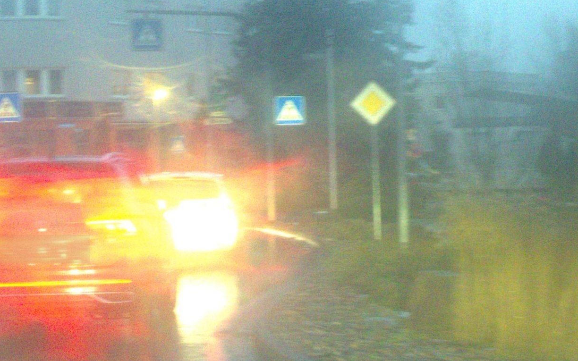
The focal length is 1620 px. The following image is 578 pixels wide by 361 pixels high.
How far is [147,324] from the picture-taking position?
1330 cm

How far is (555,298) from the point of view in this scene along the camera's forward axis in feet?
41.3

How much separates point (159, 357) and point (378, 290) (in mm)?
4623

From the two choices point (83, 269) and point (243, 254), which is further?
point (243, 254)

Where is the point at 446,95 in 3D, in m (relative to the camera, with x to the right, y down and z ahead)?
(2.83, -1.51, 29.00)

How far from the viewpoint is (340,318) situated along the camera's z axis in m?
14.7

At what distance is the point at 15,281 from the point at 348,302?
4.13m

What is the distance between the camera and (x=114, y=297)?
13173 millimetres

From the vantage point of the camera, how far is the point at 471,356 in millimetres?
11799

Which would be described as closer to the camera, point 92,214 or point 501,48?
point 92,214

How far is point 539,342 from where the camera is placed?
11196 mm

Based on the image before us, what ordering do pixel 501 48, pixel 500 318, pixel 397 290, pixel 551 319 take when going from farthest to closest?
pixel 501 48 → pixel 397 290 → pixel 500 318 → pixel 551 319

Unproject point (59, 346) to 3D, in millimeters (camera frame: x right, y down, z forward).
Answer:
(-1868, 1342, 13156)

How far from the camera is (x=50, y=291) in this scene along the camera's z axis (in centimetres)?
1312

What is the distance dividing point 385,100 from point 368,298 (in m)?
12.4

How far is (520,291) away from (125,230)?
10.6 feet

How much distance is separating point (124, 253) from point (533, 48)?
53.6ft

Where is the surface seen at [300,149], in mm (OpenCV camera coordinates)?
(305, -807, 43006)

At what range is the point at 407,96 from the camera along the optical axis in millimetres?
29076

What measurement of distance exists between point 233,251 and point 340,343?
11771mm

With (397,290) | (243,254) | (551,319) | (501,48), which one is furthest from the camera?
(501,48)

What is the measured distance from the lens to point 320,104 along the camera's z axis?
4304cm

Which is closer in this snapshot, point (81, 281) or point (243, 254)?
point (81, 281)
